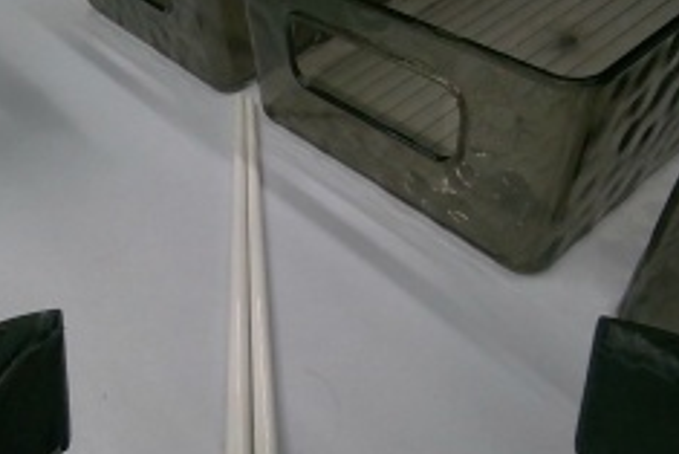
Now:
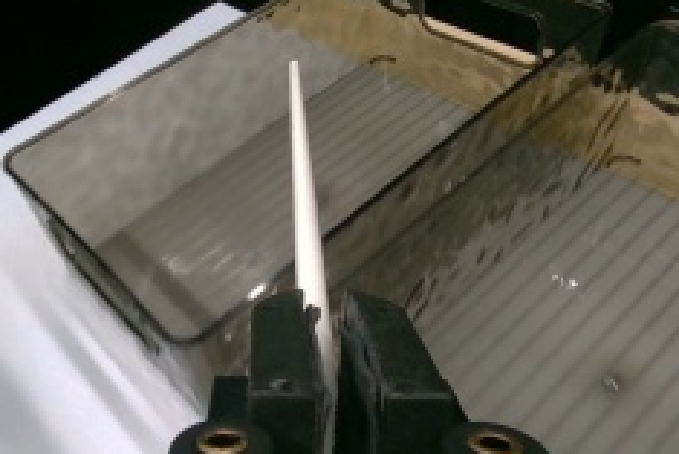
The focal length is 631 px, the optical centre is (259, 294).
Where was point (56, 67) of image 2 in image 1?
out of view
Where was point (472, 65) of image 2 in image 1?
out of view
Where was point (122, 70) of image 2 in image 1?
out of view
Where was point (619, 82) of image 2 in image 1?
out of view
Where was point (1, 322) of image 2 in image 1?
[25, 45]
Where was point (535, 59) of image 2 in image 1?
out of view
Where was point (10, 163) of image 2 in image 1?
out of view
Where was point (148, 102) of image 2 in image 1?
out of view
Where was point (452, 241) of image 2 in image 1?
out of view
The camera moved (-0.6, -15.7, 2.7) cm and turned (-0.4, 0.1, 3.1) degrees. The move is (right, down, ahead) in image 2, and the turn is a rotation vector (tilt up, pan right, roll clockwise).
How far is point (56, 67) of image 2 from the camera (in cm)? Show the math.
Match in image 1: out of view, so can't triangulate
Depth ≈ 67.3 cm
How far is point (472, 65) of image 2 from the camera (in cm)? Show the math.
Match in image 1: out of view, so can't triangulate
Depth ≈ 37.8 cm
